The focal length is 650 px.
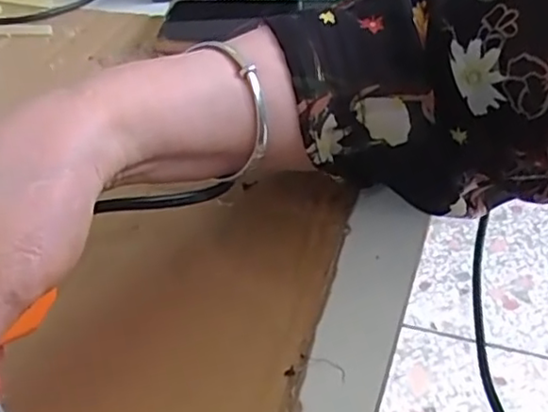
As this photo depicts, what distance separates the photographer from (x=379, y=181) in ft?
1.104

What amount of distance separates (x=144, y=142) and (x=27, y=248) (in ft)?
0.207

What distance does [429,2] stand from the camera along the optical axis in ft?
1.012

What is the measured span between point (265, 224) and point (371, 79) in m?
0.088

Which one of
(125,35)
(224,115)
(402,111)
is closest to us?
(224,115)

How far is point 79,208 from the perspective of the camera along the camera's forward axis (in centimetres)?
21.8

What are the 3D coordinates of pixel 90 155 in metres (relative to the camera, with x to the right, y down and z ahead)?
(-0.063, -0.017, 0.223)

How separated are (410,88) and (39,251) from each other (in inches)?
6.88

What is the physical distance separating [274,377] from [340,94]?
12.4 centimetres

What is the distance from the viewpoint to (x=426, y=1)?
1.012 feet

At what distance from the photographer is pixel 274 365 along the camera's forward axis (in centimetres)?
26.4

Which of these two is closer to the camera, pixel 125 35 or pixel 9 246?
pixel 9 246

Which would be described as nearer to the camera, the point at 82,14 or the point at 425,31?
the point at 425,31

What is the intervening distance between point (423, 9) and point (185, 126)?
134mm

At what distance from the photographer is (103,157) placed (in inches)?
8.97

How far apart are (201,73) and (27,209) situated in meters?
0.093

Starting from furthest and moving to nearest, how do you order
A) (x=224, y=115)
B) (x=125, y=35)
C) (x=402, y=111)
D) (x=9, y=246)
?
(x=125, y=35), (x=402, y=111), (x=224, y=115), (x=9, y=246)

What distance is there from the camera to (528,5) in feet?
0.895

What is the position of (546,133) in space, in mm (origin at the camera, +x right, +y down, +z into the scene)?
(119, -32, 284)

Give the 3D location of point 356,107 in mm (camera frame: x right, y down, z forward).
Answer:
(37, -44, 291)

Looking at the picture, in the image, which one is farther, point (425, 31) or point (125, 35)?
point (125, 35)

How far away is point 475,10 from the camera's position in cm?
29.1

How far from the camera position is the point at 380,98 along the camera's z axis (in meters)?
0.291
